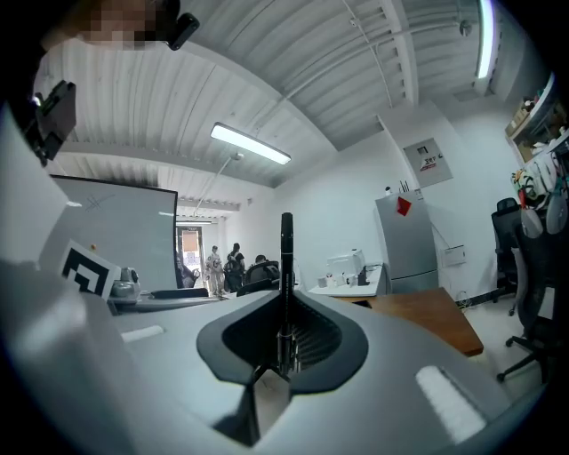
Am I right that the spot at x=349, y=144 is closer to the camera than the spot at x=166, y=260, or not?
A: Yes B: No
B: No
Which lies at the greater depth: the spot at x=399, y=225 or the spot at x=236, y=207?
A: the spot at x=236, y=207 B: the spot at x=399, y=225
A: the spot at x=236, y=207
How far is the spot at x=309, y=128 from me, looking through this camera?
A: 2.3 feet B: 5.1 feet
B: 5.1 feet
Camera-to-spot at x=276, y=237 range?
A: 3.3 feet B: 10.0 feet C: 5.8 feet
B: 10.0 feet
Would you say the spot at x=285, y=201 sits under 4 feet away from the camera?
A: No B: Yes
A: No
